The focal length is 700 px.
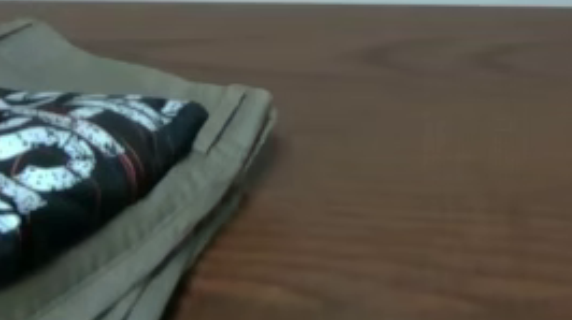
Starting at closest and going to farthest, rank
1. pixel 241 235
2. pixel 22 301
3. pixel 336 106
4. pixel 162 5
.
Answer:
1. pixel 22 301
2. pixel 241 235
3. pixel 336 106
4. pixel 162 5

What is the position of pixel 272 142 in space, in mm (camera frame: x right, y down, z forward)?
(-6, -11, 443)

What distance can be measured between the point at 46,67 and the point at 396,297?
258 mm

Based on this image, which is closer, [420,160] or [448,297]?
[448,297]

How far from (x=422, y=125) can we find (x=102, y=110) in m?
0.200

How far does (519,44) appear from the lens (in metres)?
0.521

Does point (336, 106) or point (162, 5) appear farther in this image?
point (162, 5)

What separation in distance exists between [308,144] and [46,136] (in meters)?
0.176

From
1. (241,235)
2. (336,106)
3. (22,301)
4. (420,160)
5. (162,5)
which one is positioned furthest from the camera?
(162,5)

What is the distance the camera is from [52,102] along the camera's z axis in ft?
1.158

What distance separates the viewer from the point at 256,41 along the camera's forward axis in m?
0.561

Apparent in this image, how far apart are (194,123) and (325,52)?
19.9 cm

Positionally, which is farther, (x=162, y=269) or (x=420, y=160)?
(x=420, y=160)

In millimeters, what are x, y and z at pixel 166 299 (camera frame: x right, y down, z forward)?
(-50, 61, 325)

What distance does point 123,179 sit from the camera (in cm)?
31.2

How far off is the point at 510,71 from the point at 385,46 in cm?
10.1

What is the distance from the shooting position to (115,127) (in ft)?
1.065

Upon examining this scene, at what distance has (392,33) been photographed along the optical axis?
1.828 ft

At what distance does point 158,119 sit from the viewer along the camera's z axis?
1.149ft

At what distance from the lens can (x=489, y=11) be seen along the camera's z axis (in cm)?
57.5

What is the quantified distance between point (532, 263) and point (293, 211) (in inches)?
5.08

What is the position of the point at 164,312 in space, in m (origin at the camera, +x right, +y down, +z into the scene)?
(-0.052, 0.068, 0.337)

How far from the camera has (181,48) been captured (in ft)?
1.852
